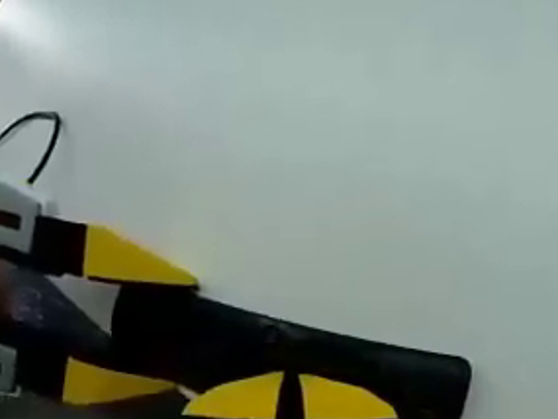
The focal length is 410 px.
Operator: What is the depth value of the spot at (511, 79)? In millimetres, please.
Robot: 134 mm
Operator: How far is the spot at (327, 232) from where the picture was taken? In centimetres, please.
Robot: 16.0 cm
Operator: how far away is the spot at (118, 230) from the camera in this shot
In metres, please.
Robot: 0.224 m
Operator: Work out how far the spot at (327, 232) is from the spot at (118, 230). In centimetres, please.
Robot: 12.7 cm
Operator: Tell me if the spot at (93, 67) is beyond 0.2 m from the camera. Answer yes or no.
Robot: yes
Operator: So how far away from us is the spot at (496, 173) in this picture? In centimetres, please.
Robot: 13.1 cm
